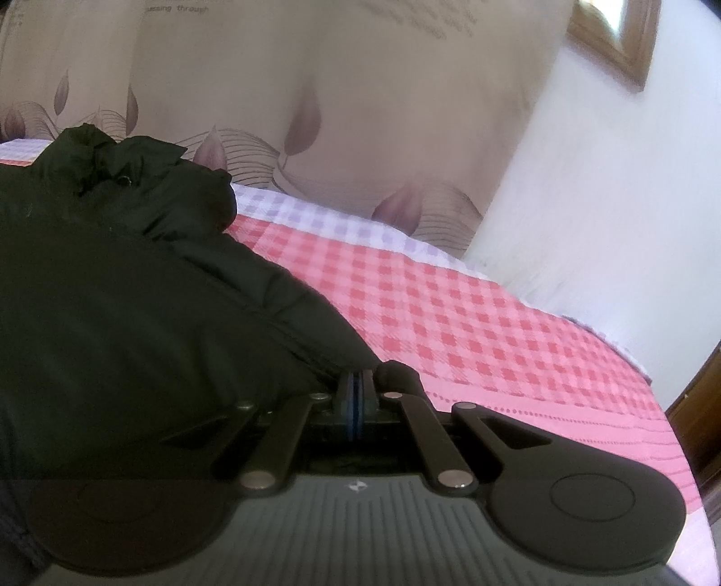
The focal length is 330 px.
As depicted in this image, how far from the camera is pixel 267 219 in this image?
316mm

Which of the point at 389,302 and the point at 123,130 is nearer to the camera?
the point at 389,302

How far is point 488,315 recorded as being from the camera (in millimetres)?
292

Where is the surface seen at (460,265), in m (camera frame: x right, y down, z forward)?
(0.111, -0.042, 0.354)

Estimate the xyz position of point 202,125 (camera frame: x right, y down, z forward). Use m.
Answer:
(-0.175, -0.200, 0.315)

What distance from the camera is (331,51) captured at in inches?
10.08

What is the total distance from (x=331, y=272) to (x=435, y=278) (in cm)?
10.3

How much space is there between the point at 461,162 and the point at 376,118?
0.299 ft

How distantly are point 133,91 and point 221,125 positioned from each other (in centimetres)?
14.8

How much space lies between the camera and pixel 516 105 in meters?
0.259

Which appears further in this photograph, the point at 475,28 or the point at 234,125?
the point at 234,125

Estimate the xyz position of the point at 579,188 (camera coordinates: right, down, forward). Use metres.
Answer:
(0.244, -0.128, 0.302)

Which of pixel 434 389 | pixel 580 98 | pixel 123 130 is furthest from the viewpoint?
pixel 123 130

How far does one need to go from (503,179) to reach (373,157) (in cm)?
13.4

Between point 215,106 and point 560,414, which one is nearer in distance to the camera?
point 560,414

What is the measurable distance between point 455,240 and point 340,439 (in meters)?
0.302

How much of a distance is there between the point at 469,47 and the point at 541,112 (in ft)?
0.317

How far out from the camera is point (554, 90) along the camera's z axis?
24.8 cm

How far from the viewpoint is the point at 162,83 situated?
281mm

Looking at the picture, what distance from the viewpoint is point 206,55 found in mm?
263

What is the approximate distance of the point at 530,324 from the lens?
306mm

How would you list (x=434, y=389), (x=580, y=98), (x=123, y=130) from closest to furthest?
(x=434, y=389), (x=580, y=98), (x=123, y=130)

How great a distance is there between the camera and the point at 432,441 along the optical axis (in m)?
0.069
